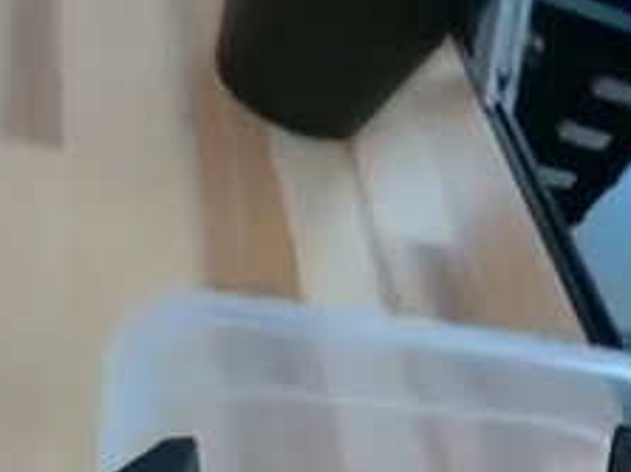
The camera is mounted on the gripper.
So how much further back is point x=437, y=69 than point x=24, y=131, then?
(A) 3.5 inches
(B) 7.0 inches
B
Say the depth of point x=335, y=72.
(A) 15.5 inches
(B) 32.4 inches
A
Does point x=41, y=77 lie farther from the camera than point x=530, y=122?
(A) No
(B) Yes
A
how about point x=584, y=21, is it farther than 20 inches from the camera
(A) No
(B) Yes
B
